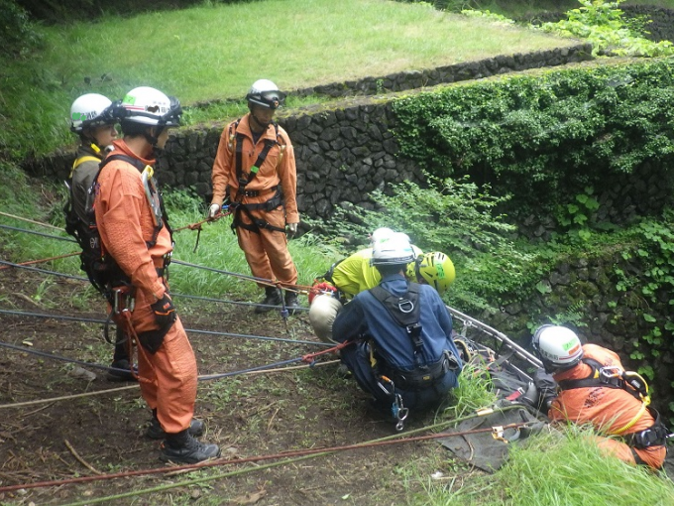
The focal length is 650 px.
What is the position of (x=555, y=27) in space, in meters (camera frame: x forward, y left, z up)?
(15.90, -5.28, 5.45)

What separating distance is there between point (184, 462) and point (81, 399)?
3.69 feet

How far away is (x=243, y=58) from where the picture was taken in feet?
42.5

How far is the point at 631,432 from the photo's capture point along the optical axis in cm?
504

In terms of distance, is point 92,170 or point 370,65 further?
point 370,65

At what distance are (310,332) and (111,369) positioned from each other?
2027 millimetres

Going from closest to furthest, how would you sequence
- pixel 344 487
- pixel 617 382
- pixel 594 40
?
pixel 344 487 → pixel 617 382 → pixel 594 40

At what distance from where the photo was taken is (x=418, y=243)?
867 centimetres

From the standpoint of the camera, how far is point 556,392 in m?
5.44

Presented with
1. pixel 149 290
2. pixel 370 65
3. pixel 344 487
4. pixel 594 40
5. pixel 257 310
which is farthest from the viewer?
pixel 594 40

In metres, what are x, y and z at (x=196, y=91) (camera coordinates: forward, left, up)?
(11.01, 2.37, 2.72)

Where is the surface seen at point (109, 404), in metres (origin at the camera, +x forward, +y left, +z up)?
(4.57, 1.60, -1.06)

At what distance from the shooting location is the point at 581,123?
36.3 ft

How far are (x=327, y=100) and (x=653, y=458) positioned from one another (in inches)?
300

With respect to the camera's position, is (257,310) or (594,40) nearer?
(257,310)

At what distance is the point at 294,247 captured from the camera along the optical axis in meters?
7.84

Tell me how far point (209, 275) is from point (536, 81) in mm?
7622

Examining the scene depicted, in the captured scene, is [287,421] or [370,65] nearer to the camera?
[287,421]

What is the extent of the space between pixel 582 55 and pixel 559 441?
11.2 m

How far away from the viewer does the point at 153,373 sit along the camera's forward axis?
3899mm

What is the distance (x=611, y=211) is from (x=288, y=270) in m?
8.01

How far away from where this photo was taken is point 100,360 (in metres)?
5.27

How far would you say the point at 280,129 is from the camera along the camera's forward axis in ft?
18.7
